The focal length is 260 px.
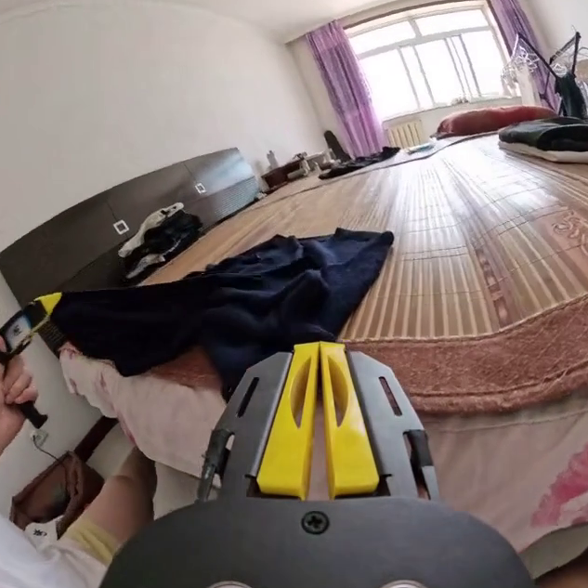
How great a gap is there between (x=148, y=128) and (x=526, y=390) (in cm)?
255.8

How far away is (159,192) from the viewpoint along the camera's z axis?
1.766 meters

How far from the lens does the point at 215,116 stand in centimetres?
234.4

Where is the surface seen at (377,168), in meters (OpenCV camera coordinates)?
(0.378, -0.594, 1.111)

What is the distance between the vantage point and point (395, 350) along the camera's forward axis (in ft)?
0.652

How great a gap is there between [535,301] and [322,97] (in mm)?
5106

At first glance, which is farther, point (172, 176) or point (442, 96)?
point (442, 96)

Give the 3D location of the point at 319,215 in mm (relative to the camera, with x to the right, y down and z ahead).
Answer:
(69, -224, 729)

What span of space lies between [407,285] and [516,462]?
20.1 centimetres

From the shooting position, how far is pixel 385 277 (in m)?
0.300

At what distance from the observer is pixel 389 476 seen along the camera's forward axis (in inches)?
2.09

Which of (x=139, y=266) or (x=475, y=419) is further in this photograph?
(x=139, y=266)

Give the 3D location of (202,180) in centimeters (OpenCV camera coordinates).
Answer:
(-80.5, -97.8, 209.8)

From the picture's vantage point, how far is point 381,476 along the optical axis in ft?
0.177

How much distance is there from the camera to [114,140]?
5.001 feet

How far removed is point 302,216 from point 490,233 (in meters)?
0.615

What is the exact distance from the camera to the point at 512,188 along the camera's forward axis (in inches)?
12.20

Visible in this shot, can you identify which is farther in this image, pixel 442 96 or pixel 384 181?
pixel 442 96

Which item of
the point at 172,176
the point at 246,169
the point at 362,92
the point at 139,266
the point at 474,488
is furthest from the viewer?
the point at 362,92

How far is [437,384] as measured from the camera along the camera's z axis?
0.503 feet

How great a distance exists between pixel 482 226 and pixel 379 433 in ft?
1.088

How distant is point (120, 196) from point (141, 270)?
0.656m

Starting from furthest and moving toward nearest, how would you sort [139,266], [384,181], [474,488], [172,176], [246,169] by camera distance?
[246,169] → [172,176] → [139,266] → [384,181] → [474,488]
